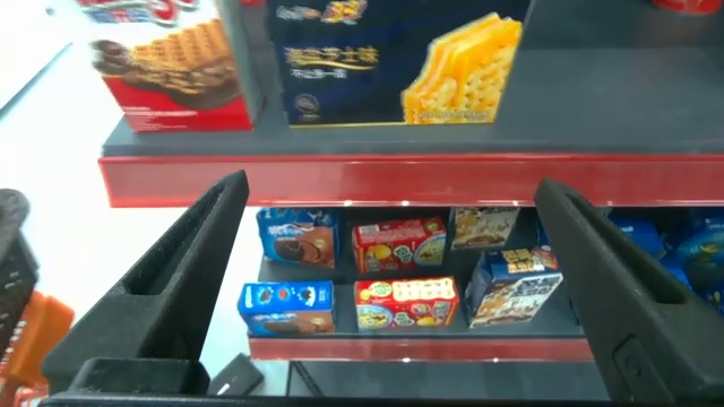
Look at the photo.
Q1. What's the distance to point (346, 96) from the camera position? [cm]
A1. around 24.9 cm

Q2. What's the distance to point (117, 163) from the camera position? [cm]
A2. around 26.0 cm

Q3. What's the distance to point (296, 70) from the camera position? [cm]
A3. around 23.7 cm

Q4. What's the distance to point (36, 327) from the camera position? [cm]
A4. around 31.3 cm

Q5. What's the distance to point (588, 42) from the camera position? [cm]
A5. around 32.6 cm

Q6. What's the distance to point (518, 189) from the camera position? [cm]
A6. around 26.2 cm

